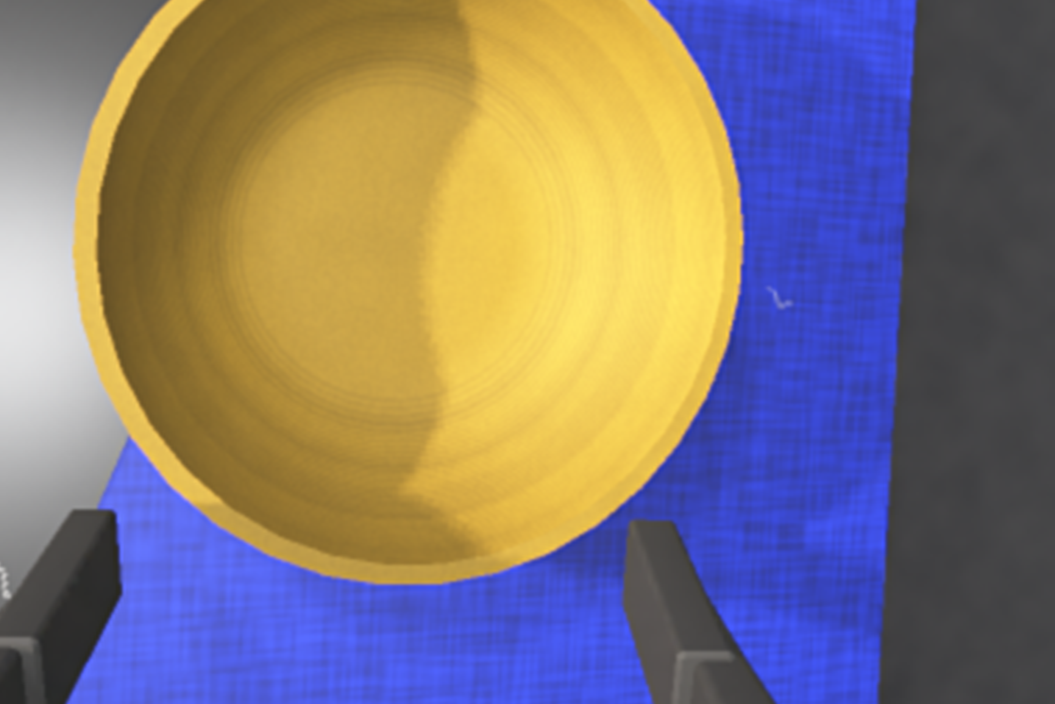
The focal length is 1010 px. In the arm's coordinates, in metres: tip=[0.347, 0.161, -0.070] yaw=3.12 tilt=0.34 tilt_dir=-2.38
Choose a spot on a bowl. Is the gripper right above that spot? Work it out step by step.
Bowl: at (407, 240)
Going straight down, the gripper lands at: (345, 512)
Gap right in the picture ≈ 0.012 m
Gap up in the picture ≈ 0.041 m
Picture right, in the arm's axes = (cos(yaw), sin(yaw)) = (cos(3.12), sin(3.12)) = (-1.000, 0.022)
Picture up, in the arm's axes = (-sin(yaw), cos(yaw)) = (-0.022, -1.000)
Move = gap right × picture right + gap up × picture up = 0.012 × (-1.000, 0.022) + 0.041 × (-0.022, -1.000) = (-0.013, -0.041) m
Goal = tip + move = (0.347, 0.161) + (-0.013, -0.041) = (0.334, 0.120) m
Distance to move = √((-0.013)² + (-0.041)²) = 0.043 m
Lined up (within 0.02 m)? 0.043 ≥ 0.02, so no
